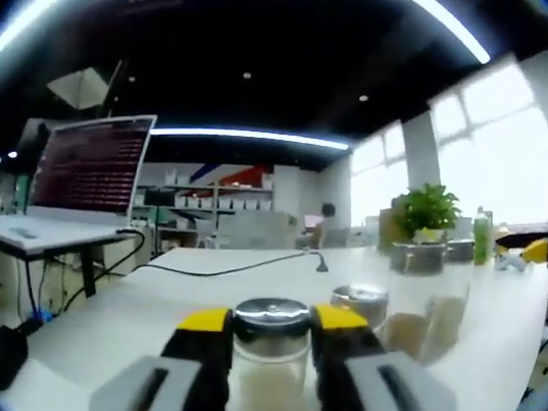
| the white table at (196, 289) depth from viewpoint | 398 mm |
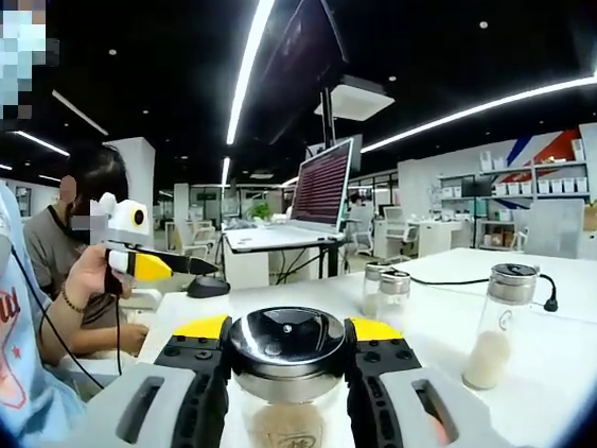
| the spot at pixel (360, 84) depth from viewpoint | 2432 mm |
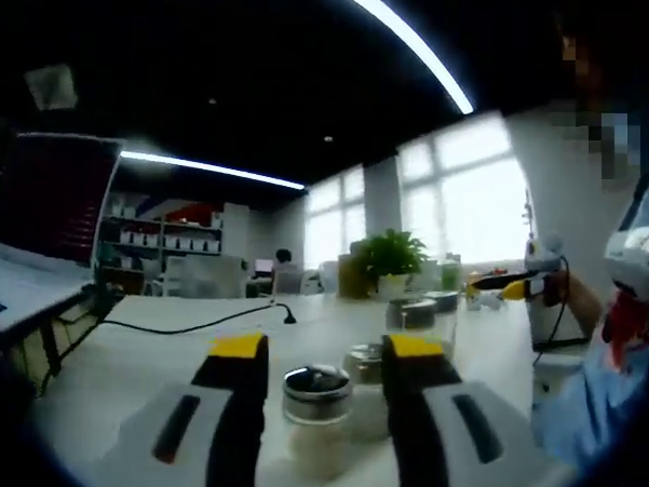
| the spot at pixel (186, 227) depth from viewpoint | 4357 mm |
